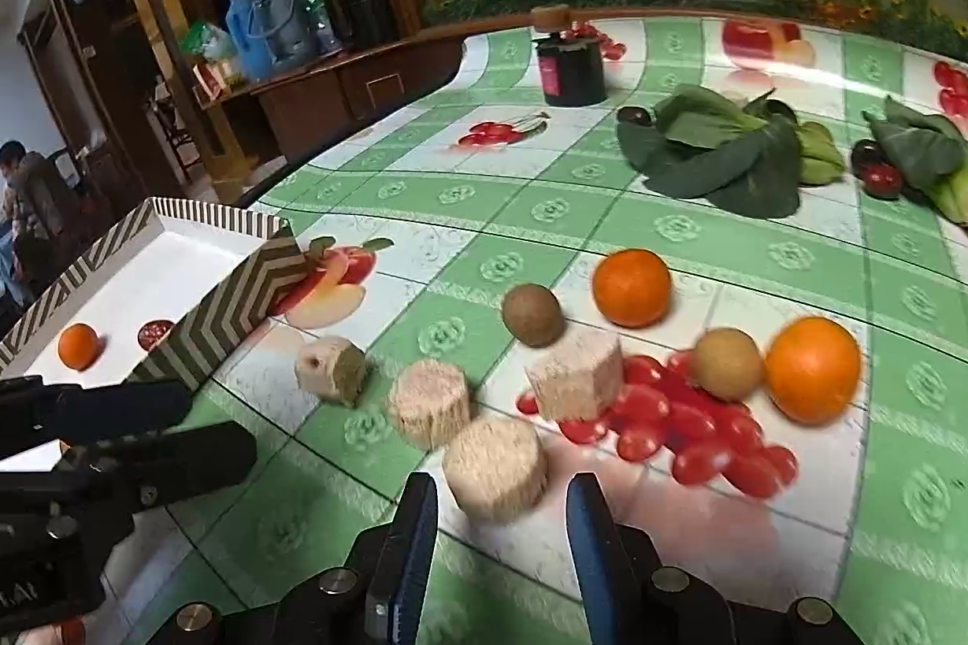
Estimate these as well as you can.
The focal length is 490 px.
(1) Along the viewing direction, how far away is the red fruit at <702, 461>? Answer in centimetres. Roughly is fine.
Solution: Roughly 14 centimetres.
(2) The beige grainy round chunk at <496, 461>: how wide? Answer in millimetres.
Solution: I'd say 29 millimetres.
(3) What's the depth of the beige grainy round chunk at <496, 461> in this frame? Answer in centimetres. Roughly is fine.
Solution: 13 centimetres.
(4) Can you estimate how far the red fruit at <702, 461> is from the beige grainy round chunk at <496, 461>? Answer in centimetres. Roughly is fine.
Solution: It comes to 6 centimetres.
